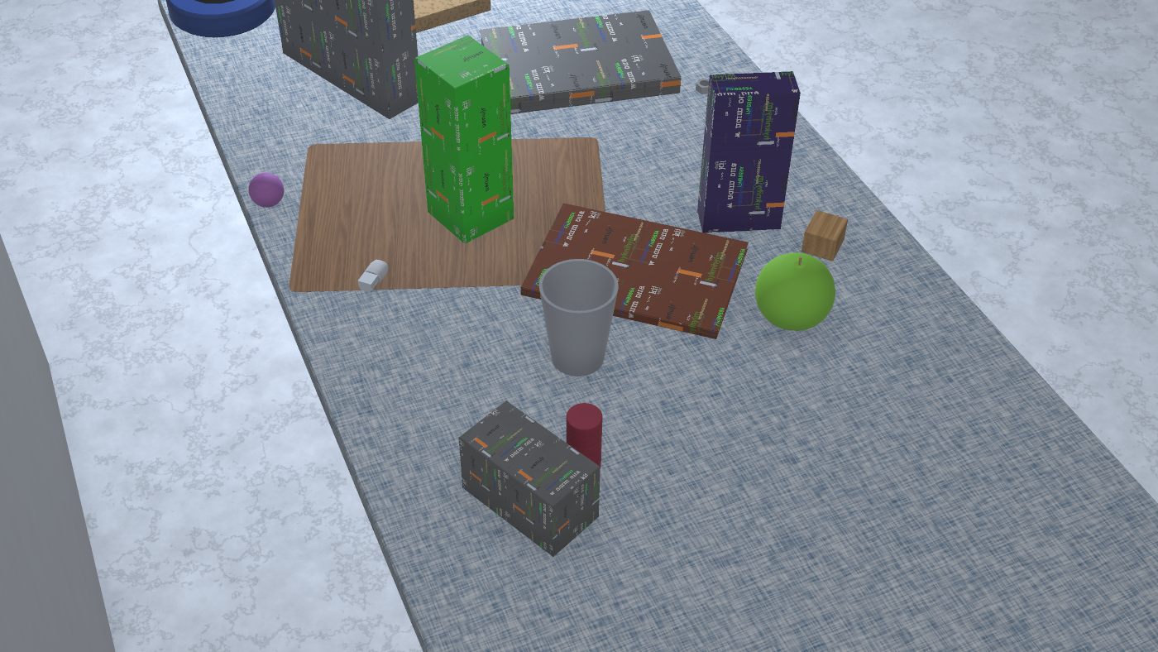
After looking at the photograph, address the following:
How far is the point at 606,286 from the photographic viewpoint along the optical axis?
4.579 feet

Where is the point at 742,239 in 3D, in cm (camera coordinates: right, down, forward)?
(18.4, -9.7, 157.4)

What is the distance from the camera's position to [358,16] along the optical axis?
165.3 centimetres

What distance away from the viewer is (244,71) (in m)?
1.798

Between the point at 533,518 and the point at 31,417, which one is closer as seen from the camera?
the point at 533,518

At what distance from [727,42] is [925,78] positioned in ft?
3.832

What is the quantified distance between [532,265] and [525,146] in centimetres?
22.7

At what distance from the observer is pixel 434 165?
1532 mm

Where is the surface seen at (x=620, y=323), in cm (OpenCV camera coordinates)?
(4.4, -0.3, 147.7)

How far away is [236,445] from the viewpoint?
85.44 inches

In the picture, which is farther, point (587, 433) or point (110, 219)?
point (110, 219)

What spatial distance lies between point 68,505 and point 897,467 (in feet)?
3.660

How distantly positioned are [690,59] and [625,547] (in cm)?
78.8

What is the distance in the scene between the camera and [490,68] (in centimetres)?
144.1

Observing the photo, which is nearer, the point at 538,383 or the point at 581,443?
the point at 581,443

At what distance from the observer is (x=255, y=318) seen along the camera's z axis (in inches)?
93.34

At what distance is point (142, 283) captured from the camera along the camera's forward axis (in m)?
2.430
